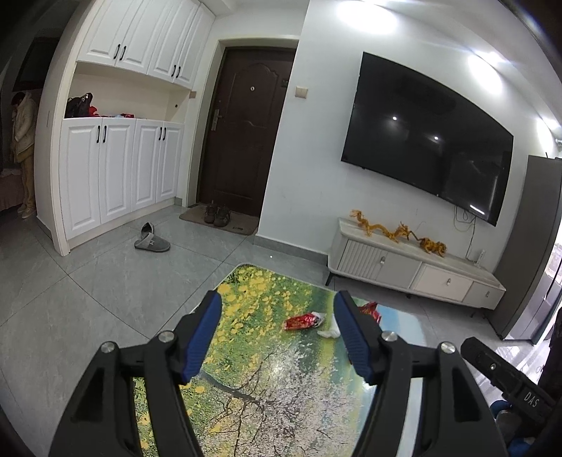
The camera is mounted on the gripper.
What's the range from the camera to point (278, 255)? about 1.72 m
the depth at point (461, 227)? about 1.34 m
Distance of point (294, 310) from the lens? about 0.50 m
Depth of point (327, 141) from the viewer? about 1.40 m
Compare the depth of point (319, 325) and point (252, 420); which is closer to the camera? point (252, 420)
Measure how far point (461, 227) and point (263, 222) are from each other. about 1.73 m
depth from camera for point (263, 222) about 1.75 m
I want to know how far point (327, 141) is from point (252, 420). about 1.56 m
